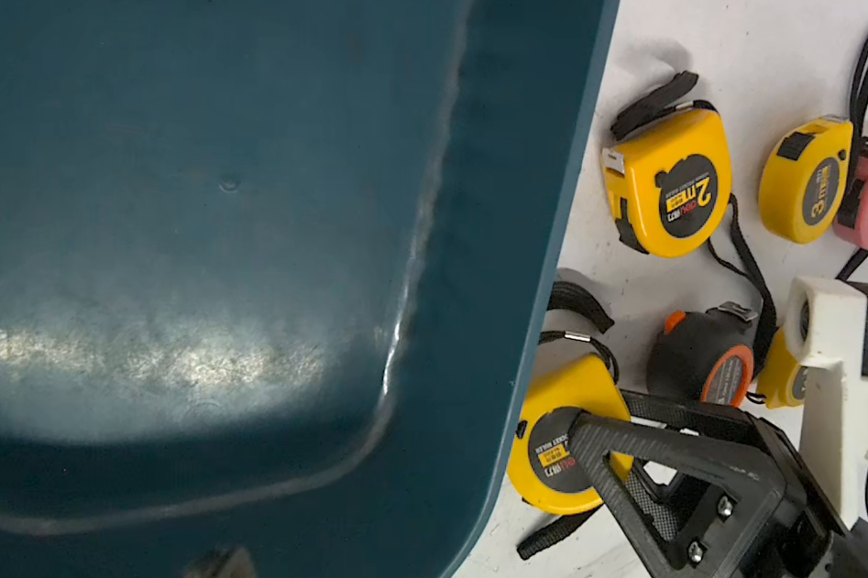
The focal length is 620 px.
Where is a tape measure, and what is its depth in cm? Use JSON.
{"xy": [668, 158], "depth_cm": 25.9}
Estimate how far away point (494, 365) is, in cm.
20.5
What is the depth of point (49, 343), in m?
0.178
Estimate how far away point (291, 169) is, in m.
0.199
